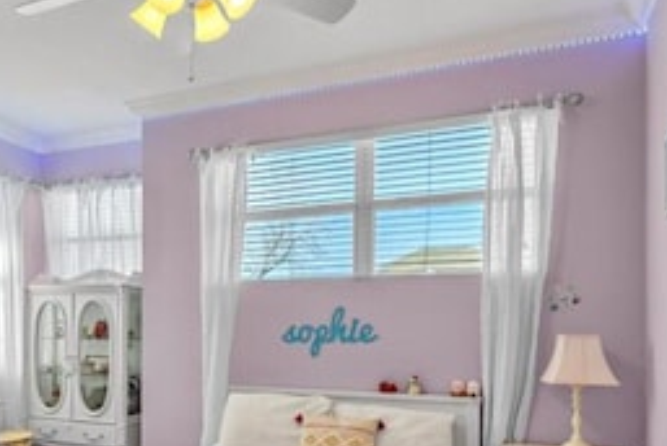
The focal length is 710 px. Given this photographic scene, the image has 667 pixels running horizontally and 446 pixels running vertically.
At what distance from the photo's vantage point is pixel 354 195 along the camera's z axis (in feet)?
15.1

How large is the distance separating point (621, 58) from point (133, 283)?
3.24 m

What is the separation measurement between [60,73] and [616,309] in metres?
3.41

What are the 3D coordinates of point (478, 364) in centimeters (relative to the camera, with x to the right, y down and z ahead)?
(76, 82, 425)

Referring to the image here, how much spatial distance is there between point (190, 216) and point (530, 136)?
81.4 inches

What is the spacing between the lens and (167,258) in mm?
4841

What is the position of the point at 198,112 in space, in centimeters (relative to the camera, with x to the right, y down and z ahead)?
(-94, -74, 491)

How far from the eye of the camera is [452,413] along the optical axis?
13.4 ft

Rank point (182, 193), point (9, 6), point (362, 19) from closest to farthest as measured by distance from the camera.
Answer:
point (9, 6) → point (362, 19) → point (182, 193)

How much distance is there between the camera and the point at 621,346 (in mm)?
4071

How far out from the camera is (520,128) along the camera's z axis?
4323 mm

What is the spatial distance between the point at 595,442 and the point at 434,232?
4.55 feet

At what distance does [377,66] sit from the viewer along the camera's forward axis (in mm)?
4557

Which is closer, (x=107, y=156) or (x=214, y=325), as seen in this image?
(x=214, y=325)

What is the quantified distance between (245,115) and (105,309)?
1.73 meters

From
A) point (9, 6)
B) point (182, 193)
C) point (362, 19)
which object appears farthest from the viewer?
point (182, 193)

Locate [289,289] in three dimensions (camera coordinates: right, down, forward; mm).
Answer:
(-305, 432, 4604)

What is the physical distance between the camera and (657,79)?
12.6 feet

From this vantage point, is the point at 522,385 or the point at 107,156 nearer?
the point at 522,385

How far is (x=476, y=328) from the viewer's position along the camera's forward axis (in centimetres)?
429

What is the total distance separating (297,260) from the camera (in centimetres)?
463

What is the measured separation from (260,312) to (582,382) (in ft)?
6.09

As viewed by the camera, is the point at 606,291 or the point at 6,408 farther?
the point at 6,408
